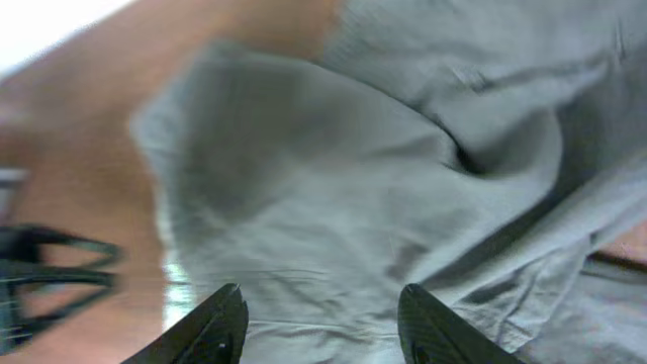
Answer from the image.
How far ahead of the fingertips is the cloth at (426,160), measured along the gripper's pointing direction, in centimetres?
16cm
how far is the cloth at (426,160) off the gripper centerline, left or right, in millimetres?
Right 78mm
